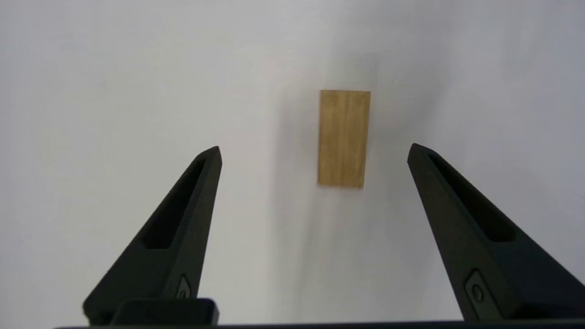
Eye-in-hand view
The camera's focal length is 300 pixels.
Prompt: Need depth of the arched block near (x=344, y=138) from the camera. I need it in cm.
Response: 17

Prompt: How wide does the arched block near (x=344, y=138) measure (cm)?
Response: 3

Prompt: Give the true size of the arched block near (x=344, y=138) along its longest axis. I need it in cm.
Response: 6

